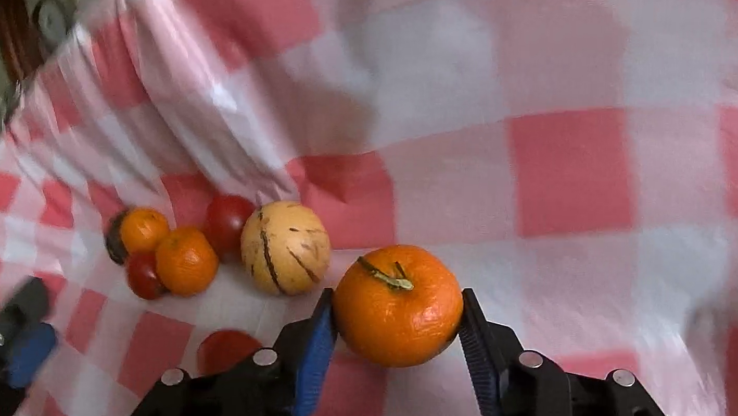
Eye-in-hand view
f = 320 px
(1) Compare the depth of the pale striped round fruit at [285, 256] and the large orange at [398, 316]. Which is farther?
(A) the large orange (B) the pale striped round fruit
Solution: (B) the pale striped round fruit
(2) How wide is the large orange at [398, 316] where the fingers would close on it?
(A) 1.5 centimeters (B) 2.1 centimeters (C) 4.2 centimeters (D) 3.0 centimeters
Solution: (C) 4.2 centimeters
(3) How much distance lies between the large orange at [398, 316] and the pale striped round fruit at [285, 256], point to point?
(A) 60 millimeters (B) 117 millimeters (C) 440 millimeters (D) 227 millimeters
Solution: (A) 60 millimeters
